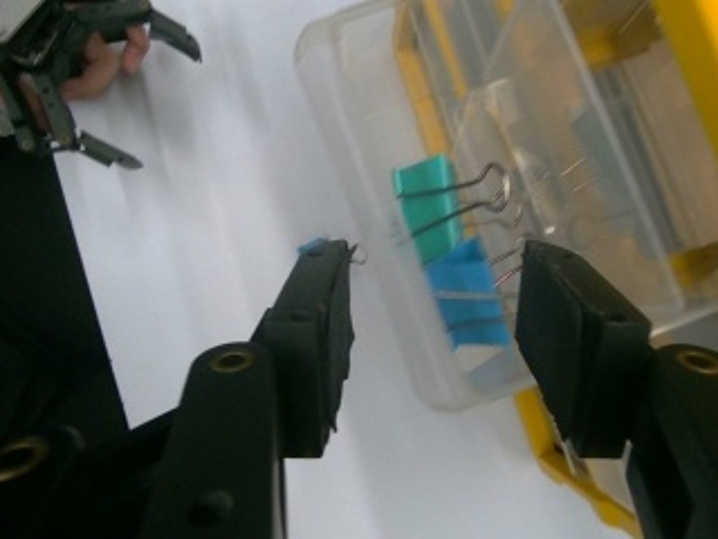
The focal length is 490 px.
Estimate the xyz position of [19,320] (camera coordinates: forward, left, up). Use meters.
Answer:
(0.494, 0.327, -0.049)

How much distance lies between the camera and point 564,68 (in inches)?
5.85

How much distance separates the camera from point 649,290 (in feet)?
0.46

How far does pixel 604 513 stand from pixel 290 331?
303mm

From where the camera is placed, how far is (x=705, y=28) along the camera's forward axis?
11.9 centimetres

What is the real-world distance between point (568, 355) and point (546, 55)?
117 millimetres

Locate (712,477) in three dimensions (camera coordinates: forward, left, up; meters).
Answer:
(0.050, -0.038, -0.023)

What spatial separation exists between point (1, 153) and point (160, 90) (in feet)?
0.66

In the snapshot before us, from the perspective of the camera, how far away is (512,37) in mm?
172

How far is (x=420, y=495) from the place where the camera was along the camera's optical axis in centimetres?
40.7

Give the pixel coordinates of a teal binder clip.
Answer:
(427, 189)

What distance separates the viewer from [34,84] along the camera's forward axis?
34.2cm

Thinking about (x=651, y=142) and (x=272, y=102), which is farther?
(x=272, y=102)

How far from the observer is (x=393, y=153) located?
437 millimetres

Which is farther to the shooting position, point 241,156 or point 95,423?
point 95,423

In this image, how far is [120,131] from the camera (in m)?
0.44

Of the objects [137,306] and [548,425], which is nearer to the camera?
[548,425]

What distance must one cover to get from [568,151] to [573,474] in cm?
26.3
